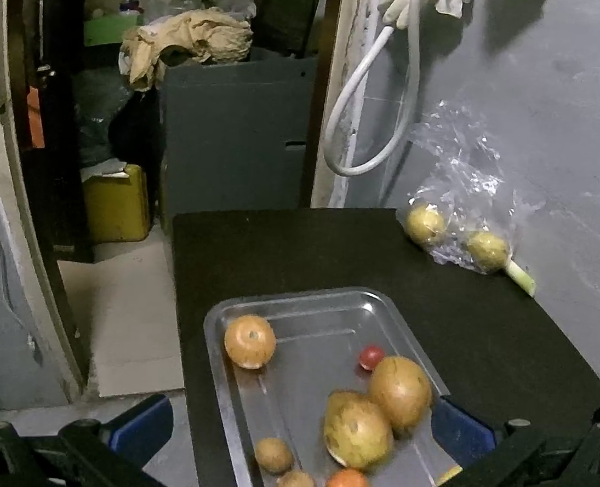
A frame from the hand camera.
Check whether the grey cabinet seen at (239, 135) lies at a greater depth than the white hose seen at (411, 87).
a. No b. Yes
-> b
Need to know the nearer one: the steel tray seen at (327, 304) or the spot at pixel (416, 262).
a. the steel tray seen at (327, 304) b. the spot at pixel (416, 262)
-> a
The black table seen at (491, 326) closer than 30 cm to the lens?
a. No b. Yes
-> a
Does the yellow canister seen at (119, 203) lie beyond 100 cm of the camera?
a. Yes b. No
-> a
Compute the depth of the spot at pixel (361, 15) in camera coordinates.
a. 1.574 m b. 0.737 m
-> b
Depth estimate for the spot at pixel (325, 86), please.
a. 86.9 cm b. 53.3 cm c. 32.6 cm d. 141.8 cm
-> a
